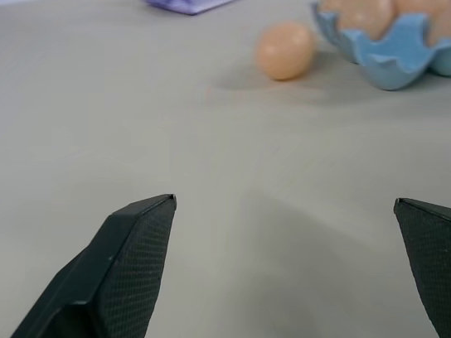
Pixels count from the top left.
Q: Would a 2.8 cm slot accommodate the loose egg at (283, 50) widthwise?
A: nope
